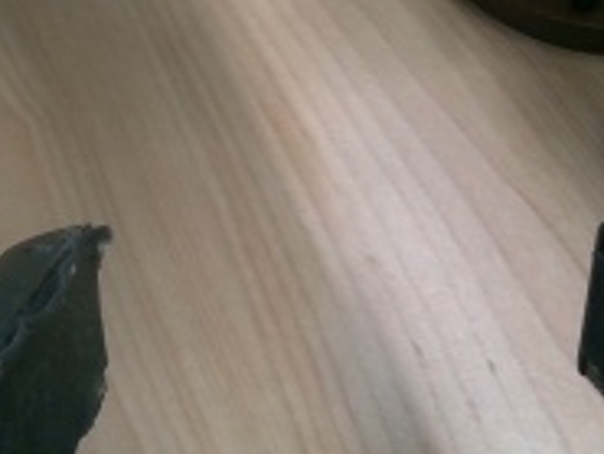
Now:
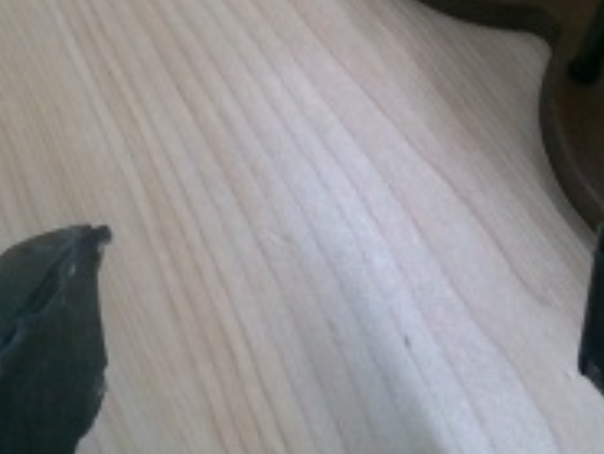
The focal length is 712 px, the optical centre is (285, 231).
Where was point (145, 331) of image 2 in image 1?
[231, 347]
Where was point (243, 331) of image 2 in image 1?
[328, 350]
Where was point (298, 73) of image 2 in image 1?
[380, 93]
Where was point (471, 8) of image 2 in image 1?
[556, 31]
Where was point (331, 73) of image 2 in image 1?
[413, 93]
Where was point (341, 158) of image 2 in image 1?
[424, 179]
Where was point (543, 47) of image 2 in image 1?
out of view
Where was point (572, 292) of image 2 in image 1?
out of view
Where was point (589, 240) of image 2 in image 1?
out of view
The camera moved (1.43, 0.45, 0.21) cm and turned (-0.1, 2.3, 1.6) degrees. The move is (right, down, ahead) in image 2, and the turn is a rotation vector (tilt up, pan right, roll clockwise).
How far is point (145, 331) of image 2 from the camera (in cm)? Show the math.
Match in image 1: (231, 347)
Lens distortion: small
Without the rotation = (231, 347) rotated by (0.1, -2.3, -1.6) degrees = (205, 348)
Shift in x = 205 - 145 = 60 px
Pixels from centre = 205 - 285 = -80 px
Depth = (focal length · move right - pixels from centre · move ahead) / shift = (712 · 1.43 - (-80) · 0.21) / 60 = (1018.16 - (-16.8)) / 60 = 1034.96 / 60 = 17.2 cm
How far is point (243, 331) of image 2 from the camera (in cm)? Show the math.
Match in image 1: (328, 350)
Lens distortion: small
Without the rotation = (328, 350) rotated by (0.1, -2.3, -1.6) degrees = (303, 348)
Shift in x = 303 - 243 = 60 px
Pixels from centre = 303 - 285 = 18 px
Depth = (focal length · move right - pixels from centre · move ahead) / shift = (712 · 1.43 - 18 · 0.21) / 60 = (1018.16 - 3.78) / 60 = 1014.38 / 60 = 16.9 cm
